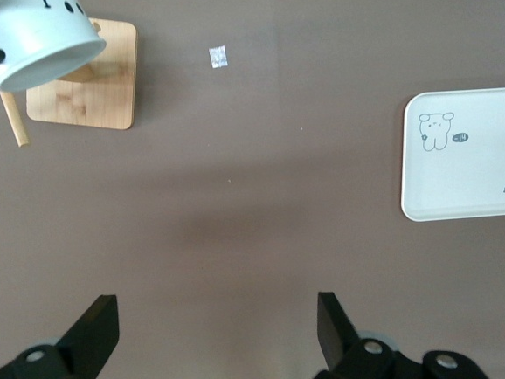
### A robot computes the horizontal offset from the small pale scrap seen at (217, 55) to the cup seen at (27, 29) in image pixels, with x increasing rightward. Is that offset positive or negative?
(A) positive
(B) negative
(B)

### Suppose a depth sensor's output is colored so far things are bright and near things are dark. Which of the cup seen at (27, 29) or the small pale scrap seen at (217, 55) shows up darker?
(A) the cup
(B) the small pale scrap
(A)

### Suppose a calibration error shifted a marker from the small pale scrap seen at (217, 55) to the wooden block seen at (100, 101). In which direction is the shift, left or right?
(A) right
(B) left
(B)

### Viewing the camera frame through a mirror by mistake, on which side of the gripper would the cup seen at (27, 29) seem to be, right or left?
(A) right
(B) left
(A)

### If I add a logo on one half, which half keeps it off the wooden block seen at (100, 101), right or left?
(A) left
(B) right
(B)

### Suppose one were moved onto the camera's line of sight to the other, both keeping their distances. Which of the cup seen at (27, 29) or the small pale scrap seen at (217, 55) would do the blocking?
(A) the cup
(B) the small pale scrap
(A)

